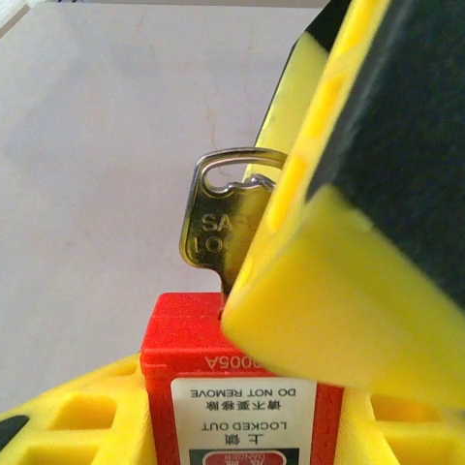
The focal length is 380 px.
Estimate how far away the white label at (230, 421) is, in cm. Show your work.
True size ≈ 2.6 cm
Edges: (175, 421), (312, 421)
Size in pixels = 312 − 175 = 137 px
Depth = focal length × true size / size in pixels = 380 × 2.6 / 137 = 7.2 cm
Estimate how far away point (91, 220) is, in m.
0.34
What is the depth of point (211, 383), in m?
0.07
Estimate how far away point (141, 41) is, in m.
0.48
